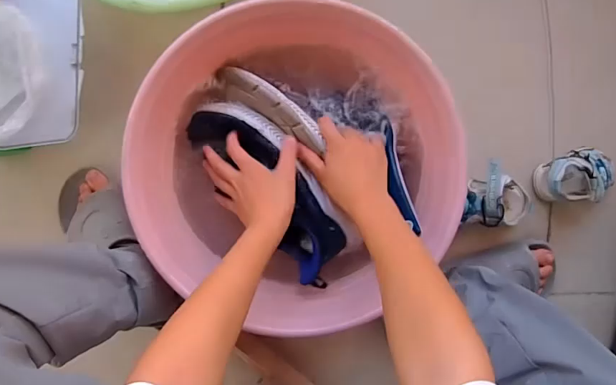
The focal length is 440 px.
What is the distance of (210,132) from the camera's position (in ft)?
1.746

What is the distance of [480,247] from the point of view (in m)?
0.580

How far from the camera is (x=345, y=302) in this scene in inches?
19.71

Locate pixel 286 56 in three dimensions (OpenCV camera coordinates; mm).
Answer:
(-25, -166, 519)

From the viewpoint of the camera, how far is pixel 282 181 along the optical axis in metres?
0.477

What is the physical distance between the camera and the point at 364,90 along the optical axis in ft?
1.761

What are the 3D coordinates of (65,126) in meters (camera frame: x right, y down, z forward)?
(-0.287, -0.089, 0.469)

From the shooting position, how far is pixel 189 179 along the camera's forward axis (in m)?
0.557

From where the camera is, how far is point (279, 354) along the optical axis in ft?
1.908

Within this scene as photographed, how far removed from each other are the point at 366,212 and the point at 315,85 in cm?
19.8

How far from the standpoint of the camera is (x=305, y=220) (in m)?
0.515

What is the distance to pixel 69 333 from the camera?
0.354m

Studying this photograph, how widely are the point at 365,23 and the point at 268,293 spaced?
0.335 meters

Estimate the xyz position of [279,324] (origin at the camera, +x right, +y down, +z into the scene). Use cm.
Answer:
(-3.2, 15.1, 48.9)

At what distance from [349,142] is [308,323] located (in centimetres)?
21.3
